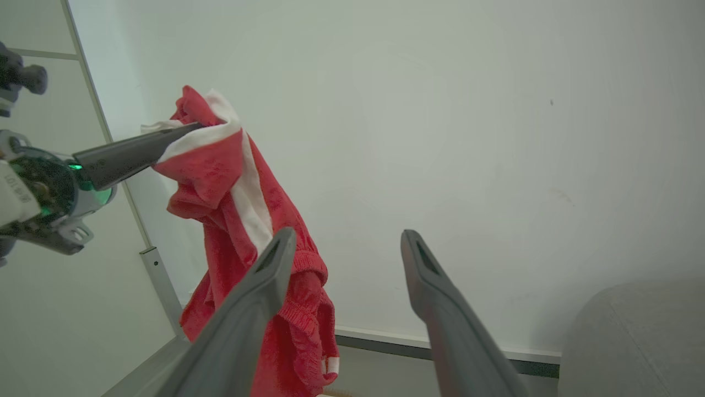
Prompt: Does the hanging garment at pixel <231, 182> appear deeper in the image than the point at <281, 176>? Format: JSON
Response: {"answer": false}

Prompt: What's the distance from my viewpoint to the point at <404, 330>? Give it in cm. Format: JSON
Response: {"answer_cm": 71.6}

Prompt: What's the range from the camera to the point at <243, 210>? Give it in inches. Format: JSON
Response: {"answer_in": 7.2}

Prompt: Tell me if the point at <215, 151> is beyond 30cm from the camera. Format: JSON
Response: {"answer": false}

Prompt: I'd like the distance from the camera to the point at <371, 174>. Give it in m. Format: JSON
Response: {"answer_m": 0.597}

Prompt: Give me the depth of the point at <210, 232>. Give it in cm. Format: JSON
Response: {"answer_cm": 20.1}

